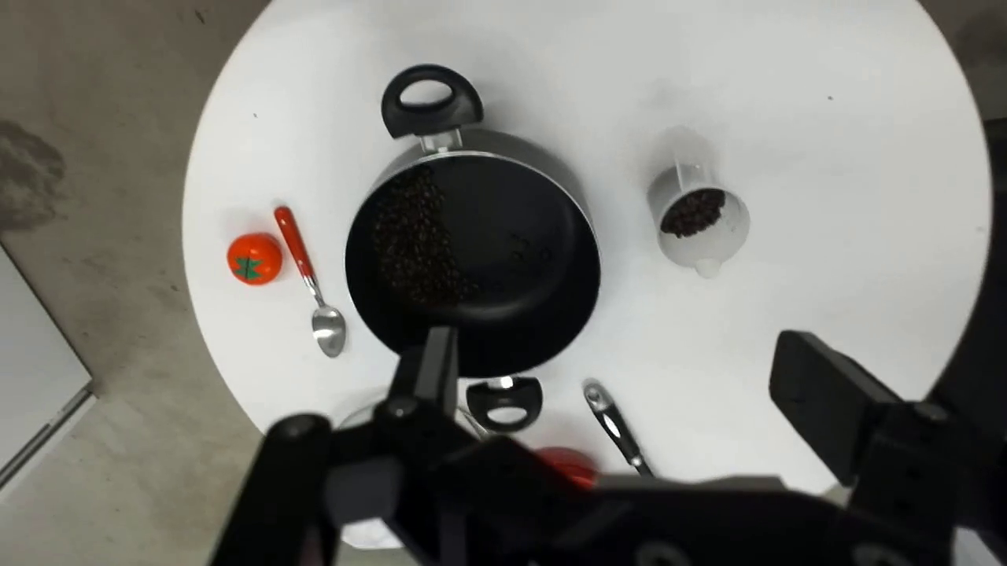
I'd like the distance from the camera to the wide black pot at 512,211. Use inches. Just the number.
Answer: 24.8
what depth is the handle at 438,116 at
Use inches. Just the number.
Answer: 18.7
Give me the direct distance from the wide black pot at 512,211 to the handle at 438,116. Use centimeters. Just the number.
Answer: 17.6
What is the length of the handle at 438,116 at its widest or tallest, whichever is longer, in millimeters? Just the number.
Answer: 79
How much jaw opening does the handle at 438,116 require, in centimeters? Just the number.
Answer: 5.4
